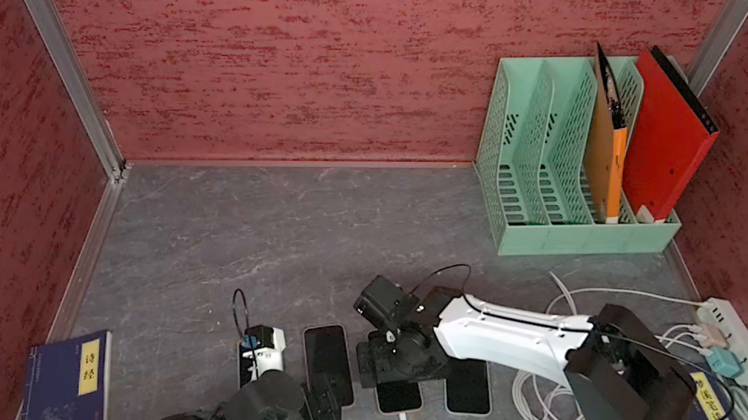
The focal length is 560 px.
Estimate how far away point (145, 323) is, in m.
0.99
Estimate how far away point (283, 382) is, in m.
0.61
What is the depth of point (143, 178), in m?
1.21
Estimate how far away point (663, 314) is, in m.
1.01
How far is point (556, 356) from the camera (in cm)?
52.3
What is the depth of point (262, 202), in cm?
118.0
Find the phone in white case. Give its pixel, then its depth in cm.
(462, 397), 90.9 cm
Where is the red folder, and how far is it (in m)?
(657, 170), 0.950 m
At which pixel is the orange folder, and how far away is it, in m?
(609, 161), 0.913 m
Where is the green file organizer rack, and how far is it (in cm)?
(539, 178), 117.5 cm
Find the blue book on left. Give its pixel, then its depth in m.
(67, 390), 0.887 m
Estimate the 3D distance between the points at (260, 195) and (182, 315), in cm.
30.8
